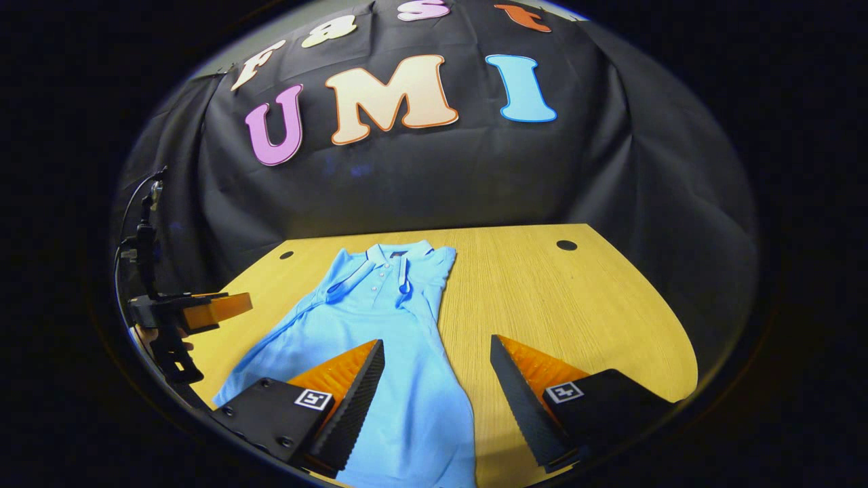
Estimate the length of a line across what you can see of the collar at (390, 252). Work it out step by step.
Real size ≈ 17.1 cm
Opposite edges: (366, 255), (432, 249)
Size in the image = √((432 - 366)² + (255 - 249)²) = 66 px
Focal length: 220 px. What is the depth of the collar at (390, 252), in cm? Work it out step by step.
Distance from the camera = focal length × real size / size in the image = 220 × 17.1 / 66 = 57.0 cm
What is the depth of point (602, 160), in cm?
50.8
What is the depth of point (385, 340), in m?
0.29
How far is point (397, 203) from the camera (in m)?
0.62
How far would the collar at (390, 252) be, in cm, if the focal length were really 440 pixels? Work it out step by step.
Distance from the camera = focal length × real size / size in the image = 440 × 17.1 / 66 = 114.0 cm
